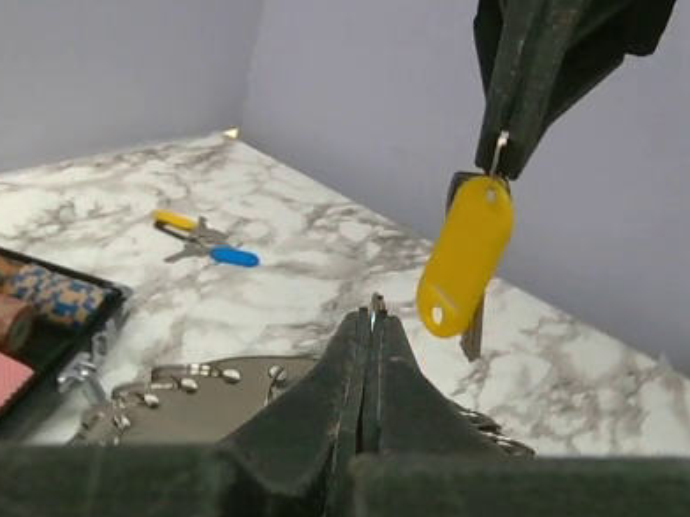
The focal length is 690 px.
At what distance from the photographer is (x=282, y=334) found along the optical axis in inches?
24.19

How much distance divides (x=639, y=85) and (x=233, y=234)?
47.0 centimetres

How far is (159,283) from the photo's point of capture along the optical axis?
0.635 m

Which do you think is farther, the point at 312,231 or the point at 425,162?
the point at 425,162

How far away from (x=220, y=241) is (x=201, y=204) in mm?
85

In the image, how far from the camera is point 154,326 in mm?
580

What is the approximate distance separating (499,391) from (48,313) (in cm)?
38.0

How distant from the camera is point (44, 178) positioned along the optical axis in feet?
2.460

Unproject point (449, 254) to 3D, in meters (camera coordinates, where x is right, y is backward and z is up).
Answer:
(0.029, -0.189, 0.001)

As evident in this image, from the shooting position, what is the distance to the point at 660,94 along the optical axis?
71.4 centimetres

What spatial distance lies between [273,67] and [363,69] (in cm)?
14.5

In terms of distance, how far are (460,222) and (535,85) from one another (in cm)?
4.1

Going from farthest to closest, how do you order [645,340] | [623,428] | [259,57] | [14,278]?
[259,57] → [645,340] → [623,428] → [14,278]

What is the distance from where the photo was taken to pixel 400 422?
0.088m

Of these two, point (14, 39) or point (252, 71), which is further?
point (252, 71)

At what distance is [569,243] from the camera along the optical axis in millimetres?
816

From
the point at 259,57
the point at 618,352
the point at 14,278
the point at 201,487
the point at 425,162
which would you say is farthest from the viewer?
the point at 259,57

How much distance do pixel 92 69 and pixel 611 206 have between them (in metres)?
0.602

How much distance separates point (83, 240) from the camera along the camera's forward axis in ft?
2.177

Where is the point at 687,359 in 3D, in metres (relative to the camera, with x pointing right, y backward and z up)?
(0.405, -0.783, -0.120)

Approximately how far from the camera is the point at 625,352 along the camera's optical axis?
29.37 inches

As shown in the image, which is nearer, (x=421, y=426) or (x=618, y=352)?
(x=421, y=426)

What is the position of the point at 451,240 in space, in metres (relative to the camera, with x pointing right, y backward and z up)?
(0.030, -0.188, 0.005)
